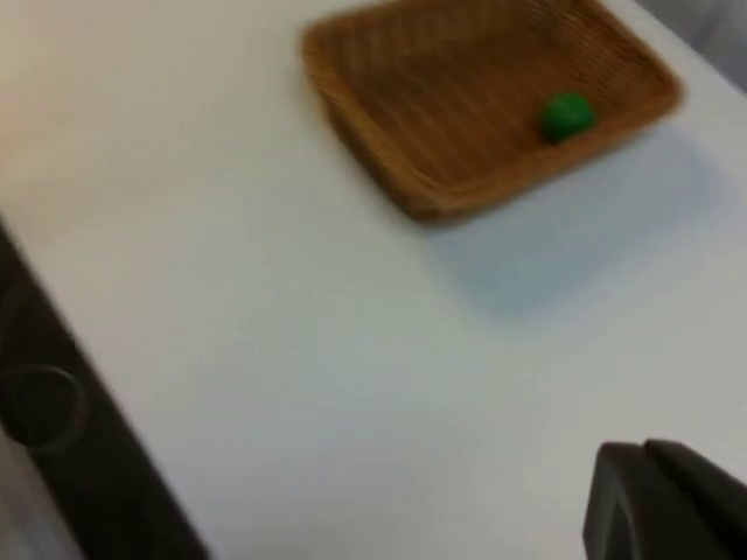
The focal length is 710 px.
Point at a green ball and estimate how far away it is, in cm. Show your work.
Position in the image: (566, 113)
Opposite edges: (541, 125), (589, 104)
Apparent span = √((589 - 541)² + (125 - 104)²) = 52 px
Physical span ≈ 4.2 cm
Distance from the camera = focal length · physical span / apparent span = 710 · 4.2 / 52 = 57.3 cm
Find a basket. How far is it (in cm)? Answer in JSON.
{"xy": [434, 88], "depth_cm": 63.4}
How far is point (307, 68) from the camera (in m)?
0.555
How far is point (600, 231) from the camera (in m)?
0.604
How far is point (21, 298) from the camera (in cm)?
47.9
